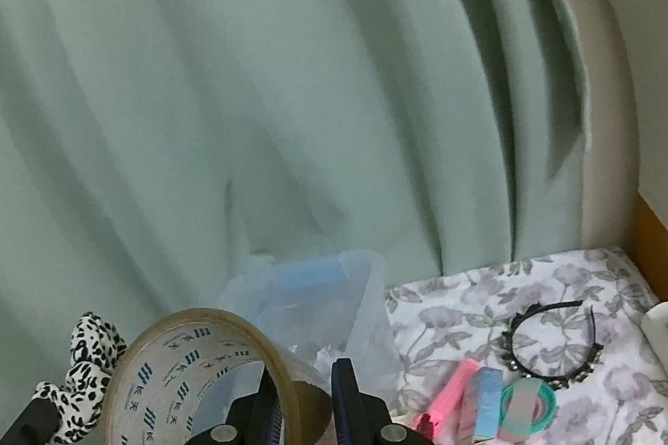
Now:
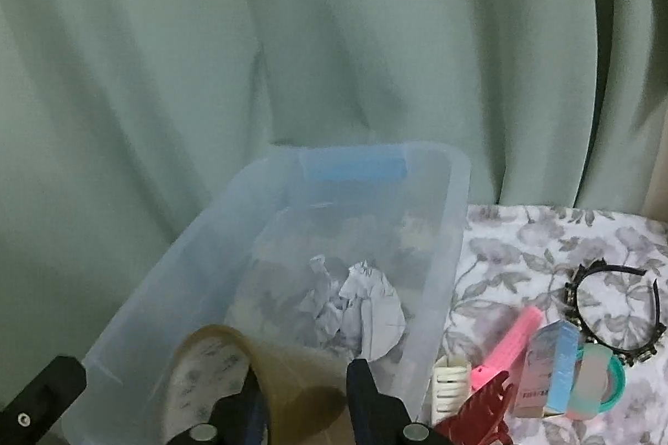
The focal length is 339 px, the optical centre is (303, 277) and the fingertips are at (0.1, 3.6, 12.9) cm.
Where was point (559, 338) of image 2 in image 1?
[483, 381]
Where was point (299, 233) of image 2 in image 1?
[277, 328]
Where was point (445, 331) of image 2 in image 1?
[400, 390]
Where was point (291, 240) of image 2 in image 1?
[273, 334]
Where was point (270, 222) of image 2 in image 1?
[254, 322]
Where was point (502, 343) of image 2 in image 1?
[443, 392]
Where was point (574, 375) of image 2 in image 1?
[502, 407]
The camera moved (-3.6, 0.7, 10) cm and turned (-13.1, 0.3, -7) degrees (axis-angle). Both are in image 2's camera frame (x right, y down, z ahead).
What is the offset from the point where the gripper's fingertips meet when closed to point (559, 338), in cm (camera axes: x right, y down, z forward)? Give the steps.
Match in image 1: (483, 381)
Lens distortion: too large to triangulate
Depth by eye ≈ 20.4 cm
Right of the camera ≈ 19.8 cm
Down from the camera ≈ 4.8 cm
From the fingertips = (right, down, depth) − fingertips = (19.8, 4.8, 20.4) − (0.1, 3.6, 12.9) = (19.7, 1.2, 7.5) cm
Is that point where the fingertips would close? no
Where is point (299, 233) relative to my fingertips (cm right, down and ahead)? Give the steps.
Match in image 1: (277, 328)
Lens distortion: small
With the camera's turn undone = (277, 328) rotated by (13.1, -0.3, 7) degrees = (274, 247)
Shift in x = 274 − 299 = -25 px
Pixels from centre = 274 − 303 = -29 px
Depth = (focal length × move right − pixels from centre × move ahead) ÷ shift = (339 × (-3.6) − (-29) × 10) ÷ (-25) = (-1220.4 − (-290)) ÷ (-25) = -930.4 ÷ (-25) = 37.2 cm
Right of the camera = (x − centre x) × depth ÷ focal length = (299 − 303) × 37.2 ÷ 339 = -0.4 cm
Down from the camera = (y − centre y) × depth ÷ focal length = (233 − 277) × 37.2 ÷ 339 = -4.8 cm
From the fingertips = (right, down, depth) − fingertips = (-0.4, -4.8, 37.2) − (0.1, 3.6, 12.9) = (-0.5, -8.4, 24.3) cm
Is that point where the fingertips would close? no
